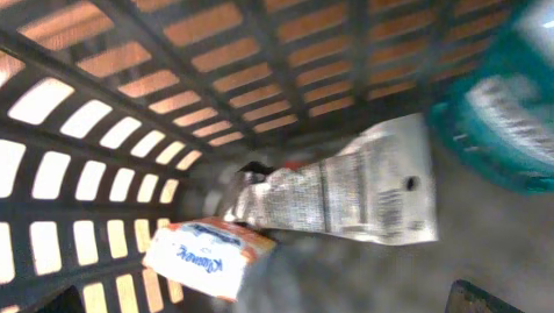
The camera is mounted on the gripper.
the point at (x=84, y=129) camera range = 165 mm
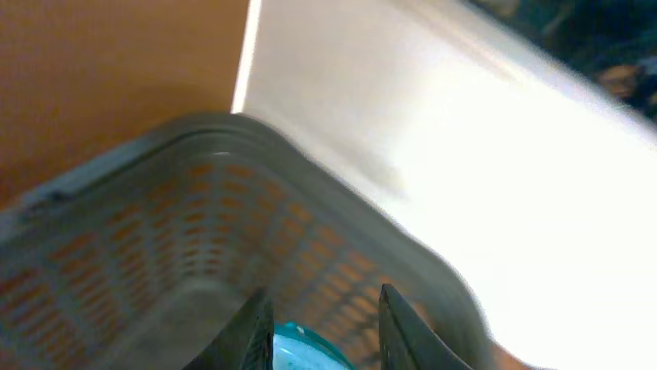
the point at (x=580, y=255) camera range = 439 mm
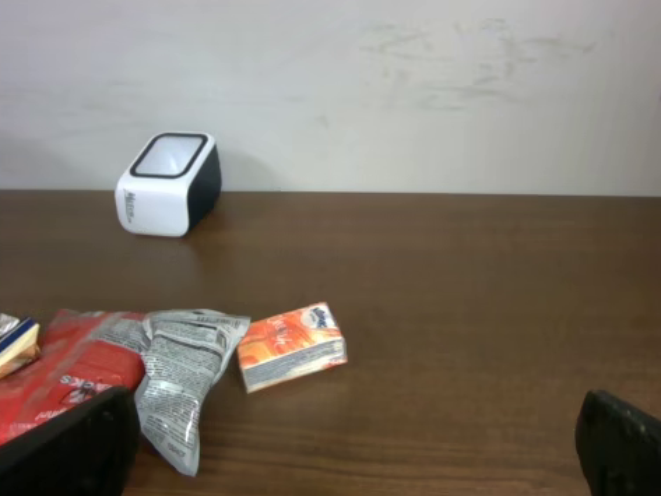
the point at (x=382, y=463) camera range = 266 mm
